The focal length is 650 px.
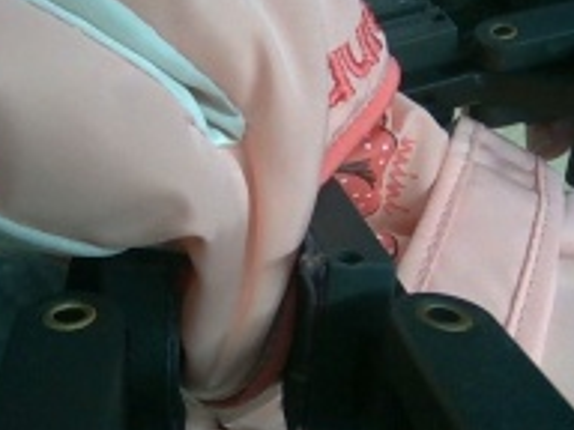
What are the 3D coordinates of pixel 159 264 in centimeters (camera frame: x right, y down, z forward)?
(-1.6, 0.6, 8.0)

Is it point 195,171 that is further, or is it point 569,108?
point 569,108

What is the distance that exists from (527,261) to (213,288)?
51 millimetres

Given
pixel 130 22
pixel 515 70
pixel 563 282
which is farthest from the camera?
pixel 515 70

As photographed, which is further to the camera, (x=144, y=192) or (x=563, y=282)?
(x=563, y=282)

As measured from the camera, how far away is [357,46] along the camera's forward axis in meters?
0.097

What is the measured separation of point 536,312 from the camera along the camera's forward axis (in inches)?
4.06

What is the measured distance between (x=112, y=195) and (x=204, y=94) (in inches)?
0.63

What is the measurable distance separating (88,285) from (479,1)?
0.110 m

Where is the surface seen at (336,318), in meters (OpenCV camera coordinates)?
(0.005, 0.012, 0.078)

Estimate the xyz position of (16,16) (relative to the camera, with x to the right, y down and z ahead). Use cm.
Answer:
(-2.8, -2.0, 6.2)

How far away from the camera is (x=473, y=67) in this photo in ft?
0.456

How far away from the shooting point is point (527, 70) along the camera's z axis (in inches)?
5.37

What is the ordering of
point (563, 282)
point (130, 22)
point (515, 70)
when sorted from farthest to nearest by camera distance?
1. point (515, 70)
2. point (563, 282)
3. point (130, 22)

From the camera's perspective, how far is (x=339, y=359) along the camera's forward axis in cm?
8.0

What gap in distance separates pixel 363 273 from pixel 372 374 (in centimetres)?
1.3

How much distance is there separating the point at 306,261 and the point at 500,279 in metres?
0.036

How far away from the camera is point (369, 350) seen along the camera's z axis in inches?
3.18

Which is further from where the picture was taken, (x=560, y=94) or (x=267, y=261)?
(x=560, y=94)

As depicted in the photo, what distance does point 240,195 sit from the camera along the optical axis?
0.077m

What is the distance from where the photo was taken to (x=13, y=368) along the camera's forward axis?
0.198 feet

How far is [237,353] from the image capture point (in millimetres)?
87
